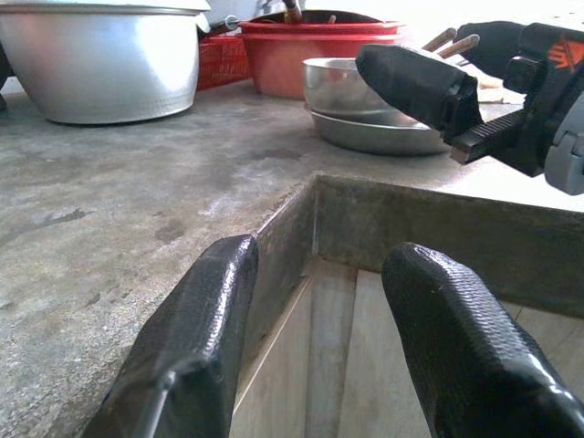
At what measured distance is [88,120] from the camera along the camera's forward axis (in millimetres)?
398

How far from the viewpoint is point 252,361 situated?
0.766ft

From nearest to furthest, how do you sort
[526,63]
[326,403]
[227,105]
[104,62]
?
1. [526,63]
2. [104,62]
3. [326,403]
4. [227,105]

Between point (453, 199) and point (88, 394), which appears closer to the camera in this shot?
point (88, 394)

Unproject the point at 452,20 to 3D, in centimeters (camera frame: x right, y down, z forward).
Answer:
(29.5, -37.5, 70.5)

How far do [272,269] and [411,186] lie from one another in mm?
115

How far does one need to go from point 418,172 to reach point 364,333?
0.571 ft

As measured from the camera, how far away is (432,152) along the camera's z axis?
0.324 m

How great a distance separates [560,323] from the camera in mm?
278

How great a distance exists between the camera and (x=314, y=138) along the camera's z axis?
37.3cm

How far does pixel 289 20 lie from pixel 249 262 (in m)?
0.487

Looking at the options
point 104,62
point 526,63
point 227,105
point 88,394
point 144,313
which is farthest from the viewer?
point 227,105

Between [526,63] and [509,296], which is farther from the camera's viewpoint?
[509,296]

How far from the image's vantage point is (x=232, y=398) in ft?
0.226

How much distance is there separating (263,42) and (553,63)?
438mm

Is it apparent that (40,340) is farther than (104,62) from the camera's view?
No

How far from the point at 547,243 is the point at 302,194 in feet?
0.543

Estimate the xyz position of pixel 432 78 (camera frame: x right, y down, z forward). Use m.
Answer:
(0.077, -0.079, 0.211)

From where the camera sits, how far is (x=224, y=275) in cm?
7.5

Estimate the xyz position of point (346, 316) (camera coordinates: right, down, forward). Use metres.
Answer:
(0.048, 0.098, 0.365)

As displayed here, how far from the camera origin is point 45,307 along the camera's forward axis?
0.467ft

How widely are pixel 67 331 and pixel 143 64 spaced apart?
334 millimetres

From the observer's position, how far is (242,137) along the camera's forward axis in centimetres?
37.5
